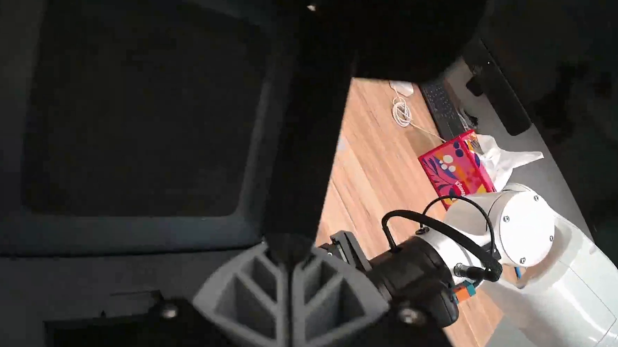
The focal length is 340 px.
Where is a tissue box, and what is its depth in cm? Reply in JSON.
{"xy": [452, 166], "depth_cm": 77.9}
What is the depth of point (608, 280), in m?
0.27
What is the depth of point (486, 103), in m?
1.14
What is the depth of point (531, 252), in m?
0.30
